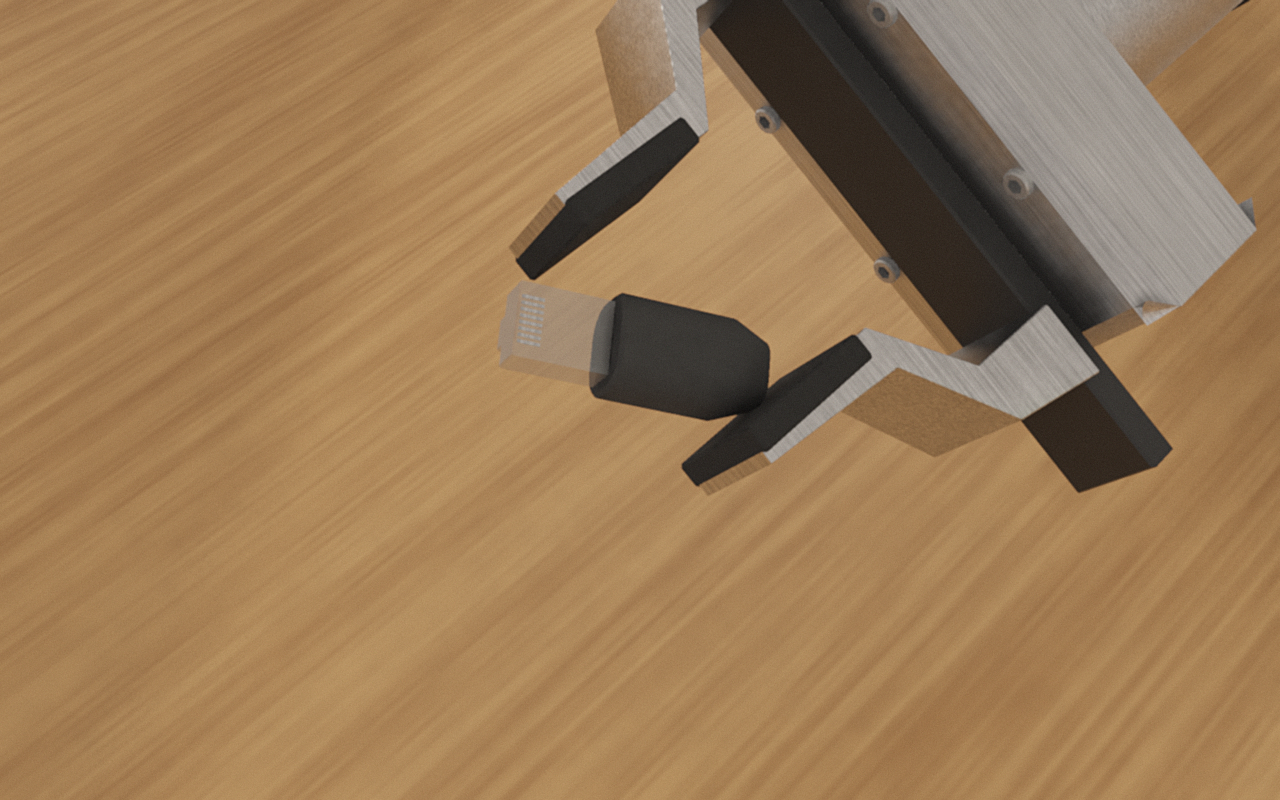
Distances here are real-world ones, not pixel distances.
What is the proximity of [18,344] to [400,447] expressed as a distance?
0.102 metres

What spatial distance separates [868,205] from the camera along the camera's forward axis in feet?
0.888

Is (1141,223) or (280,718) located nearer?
(1141,223)

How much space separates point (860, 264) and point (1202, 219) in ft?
0.486

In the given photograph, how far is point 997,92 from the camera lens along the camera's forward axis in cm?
24.7

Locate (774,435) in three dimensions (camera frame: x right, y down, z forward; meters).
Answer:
(0.019, 0.005, 0.231)

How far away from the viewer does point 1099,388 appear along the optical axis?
259 millimetres

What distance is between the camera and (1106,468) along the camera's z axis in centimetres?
26.7

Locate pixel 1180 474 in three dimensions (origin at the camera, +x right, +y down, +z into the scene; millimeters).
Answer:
(117, 16, 348)

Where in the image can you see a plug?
(636,351)

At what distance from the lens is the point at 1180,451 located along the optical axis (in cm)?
35.3

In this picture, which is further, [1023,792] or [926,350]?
[1023,792]

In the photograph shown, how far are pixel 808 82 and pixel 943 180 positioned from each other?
27mm

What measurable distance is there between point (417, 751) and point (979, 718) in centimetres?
10.8

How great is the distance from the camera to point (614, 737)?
12.11 inches

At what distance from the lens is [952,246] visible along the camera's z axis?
0.262 meters

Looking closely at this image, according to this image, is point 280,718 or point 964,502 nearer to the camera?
point 280,718

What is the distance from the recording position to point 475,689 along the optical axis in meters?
0.316
